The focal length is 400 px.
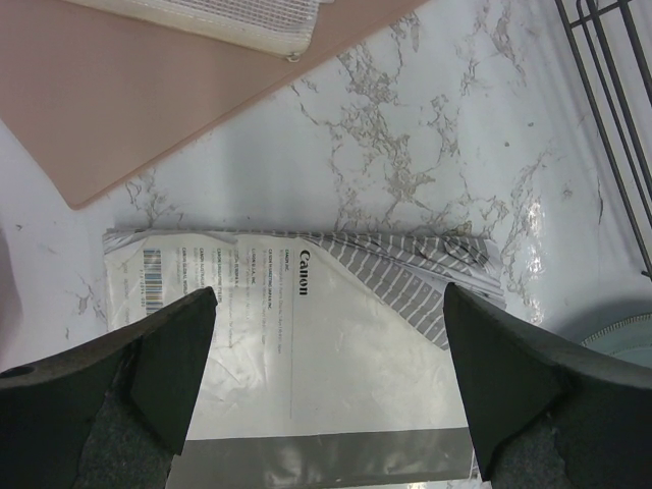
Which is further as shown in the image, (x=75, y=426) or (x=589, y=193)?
(x=589, y=193)

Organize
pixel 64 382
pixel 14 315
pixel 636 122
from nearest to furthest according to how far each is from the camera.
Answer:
pixel 64 382, pixel 14 315, pixel 636 122

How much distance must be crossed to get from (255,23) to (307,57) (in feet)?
0.12

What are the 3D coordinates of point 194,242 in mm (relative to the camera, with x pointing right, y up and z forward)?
(-84, 2, 244)

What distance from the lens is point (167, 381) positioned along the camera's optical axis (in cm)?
10.7

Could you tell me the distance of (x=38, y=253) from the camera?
0.814ft

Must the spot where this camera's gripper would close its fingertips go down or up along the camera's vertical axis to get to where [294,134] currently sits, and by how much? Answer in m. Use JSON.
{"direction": "up", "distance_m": 0.091}

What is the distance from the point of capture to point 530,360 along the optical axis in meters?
0.08

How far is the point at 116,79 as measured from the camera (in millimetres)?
238

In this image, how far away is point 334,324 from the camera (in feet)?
0.87

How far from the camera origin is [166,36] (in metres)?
0.24

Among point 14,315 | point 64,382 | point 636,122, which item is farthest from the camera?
point 636,122

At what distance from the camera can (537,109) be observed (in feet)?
0.92

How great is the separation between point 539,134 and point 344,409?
23.7 centimetres

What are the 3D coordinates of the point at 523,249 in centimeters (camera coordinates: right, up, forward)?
(14.0, -0.2, 29.1)

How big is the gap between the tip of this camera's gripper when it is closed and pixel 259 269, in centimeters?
11.3

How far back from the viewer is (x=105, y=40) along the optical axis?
0.765 ft

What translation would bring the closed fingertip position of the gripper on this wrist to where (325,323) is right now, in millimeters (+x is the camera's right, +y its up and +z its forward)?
(-3, -32, 114)

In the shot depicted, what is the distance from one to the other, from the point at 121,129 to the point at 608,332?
0.36m

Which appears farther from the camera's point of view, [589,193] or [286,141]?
[589,193]

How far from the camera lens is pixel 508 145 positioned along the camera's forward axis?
0.28m

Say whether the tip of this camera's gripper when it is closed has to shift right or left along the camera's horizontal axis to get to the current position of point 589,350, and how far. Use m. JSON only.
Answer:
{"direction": "right", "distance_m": 0.057}

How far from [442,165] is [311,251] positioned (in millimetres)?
110

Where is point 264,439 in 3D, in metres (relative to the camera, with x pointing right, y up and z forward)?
(-0.046, -0.131, 0.268)

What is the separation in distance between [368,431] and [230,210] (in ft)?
0.59

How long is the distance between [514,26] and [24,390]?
0.32m

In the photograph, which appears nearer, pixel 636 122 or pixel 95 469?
pixel 95 469
